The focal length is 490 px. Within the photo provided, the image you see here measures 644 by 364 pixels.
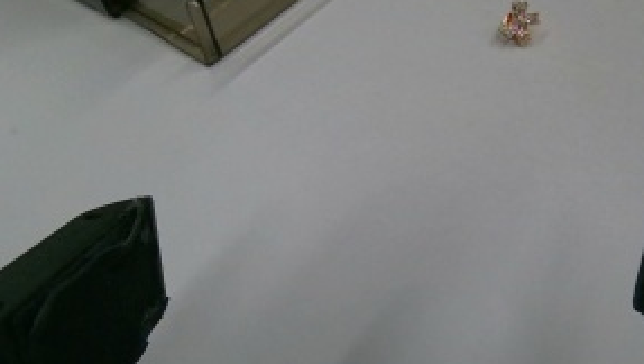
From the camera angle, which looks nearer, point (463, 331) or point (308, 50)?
point (463, 331)

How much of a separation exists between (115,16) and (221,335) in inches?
7.14

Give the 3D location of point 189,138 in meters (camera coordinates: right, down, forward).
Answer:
(-0.051, -0.017, 0.195)

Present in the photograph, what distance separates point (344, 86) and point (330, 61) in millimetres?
17

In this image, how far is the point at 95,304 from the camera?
0.07 meters

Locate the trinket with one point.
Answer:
(517, 23)

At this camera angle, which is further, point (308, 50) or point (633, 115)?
point (308, 50)

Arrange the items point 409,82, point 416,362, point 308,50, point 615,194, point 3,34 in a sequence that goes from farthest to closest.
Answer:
point 3,34
point 308,50
point 409,82
point 615,194
point 416,362

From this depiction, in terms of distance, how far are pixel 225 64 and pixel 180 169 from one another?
0.194ft

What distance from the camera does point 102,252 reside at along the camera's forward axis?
75mm

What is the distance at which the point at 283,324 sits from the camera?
0.467 feet

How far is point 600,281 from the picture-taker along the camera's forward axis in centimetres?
13.6

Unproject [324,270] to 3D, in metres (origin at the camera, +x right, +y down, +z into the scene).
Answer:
(0.001, 0.028, 0.151)

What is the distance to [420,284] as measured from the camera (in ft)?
0.47

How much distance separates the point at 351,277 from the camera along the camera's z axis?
0.488ft

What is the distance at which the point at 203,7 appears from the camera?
20.2 centimetres

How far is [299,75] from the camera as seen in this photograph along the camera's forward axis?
0.21 m

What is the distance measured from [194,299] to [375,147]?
0.268 ft
